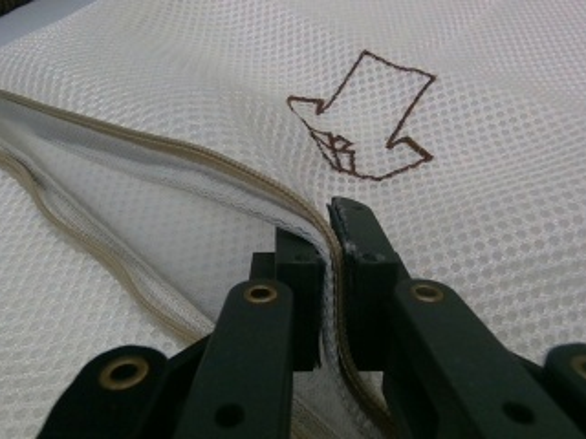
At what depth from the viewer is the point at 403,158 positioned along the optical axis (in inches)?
5.65

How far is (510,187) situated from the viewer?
120mm

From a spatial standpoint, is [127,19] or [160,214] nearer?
[160,214]

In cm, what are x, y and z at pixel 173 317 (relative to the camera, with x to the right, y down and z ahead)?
(-3.0, 2.4, 9.9)

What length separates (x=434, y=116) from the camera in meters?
0.16

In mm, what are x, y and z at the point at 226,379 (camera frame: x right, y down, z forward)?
(-9, 22, 54)

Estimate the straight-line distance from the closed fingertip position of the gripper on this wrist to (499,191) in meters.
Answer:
0.06

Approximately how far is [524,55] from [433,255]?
0.448 feet

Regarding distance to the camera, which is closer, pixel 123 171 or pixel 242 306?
pixel 242 306

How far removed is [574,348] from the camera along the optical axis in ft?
0.20

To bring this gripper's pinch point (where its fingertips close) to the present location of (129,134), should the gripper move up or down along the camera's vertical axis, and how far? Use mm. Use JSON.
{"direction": "up", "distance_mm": 34}

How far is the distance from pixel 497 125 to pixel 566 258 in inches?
2.62

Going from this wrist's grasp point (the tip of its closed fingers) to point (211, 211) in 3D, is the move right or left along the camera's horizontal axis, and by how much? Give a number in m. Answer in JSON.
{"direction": "left", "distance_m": 0.034}

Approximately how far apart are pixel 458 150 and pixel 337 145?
4.4cm

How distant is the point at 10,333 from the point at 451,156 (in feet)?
0.47

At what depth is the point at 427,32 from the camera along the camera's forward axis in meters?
0.19

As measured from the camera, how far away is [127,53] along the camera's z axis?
0.18m

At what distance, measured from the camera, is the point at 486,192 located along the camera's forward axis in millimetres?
121

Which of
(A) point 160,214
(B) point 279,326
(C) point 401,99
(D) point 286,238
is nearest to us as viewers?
(B) point 279,326

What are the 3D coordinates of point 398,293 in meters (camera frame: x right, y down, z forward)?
(0.019, 0.013, 0.072)

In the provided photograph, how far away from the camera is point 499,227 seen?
0.11 meters

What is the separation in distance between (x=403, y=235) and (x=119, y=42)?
0.17 metres

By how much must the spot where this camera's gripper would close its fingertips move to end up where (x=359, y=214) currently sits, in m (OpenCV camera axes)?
(0.006, -0.008, -0.017)

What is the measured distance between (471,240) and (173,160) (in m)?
0.09

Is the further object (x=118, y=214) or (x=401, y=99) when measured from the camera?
(x=401, y=99)

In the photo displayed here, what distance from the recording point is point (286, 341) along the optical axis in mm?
61

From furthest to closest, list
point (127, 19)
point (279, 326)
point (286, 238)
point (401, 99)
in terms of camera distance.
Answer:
1. point (127, 19)
2. point (401, 99)
3. point (286, 238)
4. point (279, 326)
